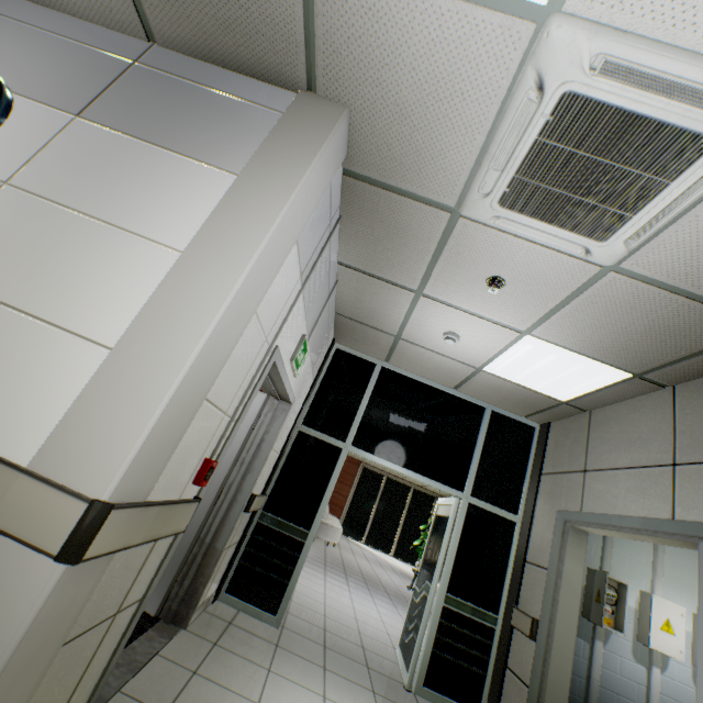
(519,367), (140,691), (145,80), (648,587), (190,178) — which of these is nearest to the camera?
(190,178)

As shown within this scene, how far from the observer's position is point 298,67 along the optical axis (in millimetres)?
1841

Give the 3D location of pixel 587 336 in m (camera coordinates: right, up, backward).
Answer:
(1.90, 0.12, -2.83)

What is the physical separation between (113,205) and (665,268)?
2.95m

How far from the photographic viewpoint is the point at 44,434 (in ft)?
4.05

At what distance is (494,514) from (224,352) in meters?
4.13

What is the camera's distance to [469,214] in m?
2.18

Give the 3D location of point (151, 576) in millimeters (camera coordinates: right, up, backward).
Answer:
(-1054, -1181, -1848)

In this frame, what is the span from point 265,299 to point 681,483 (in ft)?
10.5

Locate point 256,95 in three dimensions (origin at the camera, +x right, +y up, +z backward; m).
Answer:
(-0.53, 1.42, -1.94)

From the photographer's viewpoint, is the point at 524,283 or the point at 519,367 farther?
the point at 519,367

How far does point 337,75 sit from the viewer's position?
5.90 ft

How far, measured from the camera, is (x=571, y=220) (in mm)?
1943

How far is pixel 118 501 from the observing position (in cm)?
122

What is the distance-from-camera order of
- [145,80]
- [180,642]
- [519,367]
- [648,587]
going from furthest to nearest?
[648,587]
[519,367]
[180,642]
[145,80]

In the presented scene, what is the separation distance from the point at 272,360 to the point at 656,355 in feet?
9.54

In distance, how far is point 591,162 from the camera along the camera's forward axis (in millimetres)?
1650

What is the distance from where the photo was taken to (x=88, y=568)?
1.21 meters

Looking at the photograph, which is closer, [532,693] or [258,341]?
[258,341]

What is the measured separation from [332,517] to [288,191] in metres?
13.4

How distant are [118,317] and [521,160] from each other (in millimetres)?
2003

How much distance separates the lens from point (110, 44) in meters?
2.02

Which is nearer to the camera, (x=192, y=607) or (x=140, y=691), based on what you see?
(x=140, y=691)
